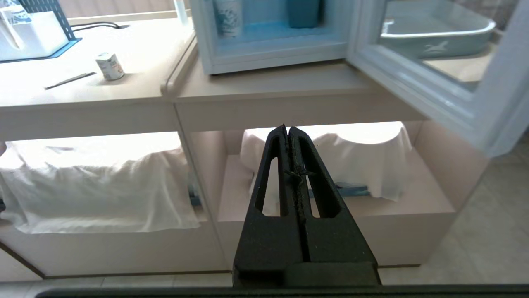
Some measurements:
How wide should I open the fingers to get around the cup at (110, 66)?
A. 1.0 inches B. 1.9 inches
B

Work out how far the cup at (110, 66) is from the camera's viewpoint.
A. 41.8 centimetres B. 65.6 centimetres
B

